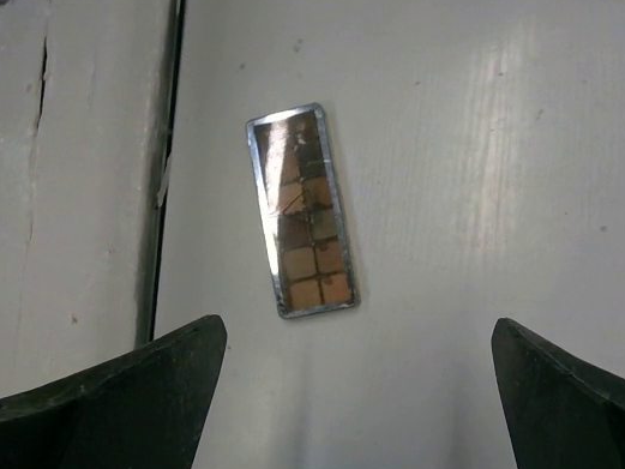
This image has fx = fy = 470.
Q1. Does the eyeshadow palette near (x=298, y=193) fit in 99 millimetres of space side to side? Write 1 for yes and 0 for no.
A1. 1

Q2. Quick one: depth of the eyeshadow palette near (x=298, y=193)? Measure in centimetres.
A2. The distance from the camera to the eyeshadow palette near (x=298, y=193) is 30.0 centimetres.

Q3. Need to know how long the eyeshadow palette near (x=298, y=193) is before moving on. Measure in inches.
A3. Taking its longest dimension, the eyeshadow palette near (x=298, y=193) measures about 5.2 inches.

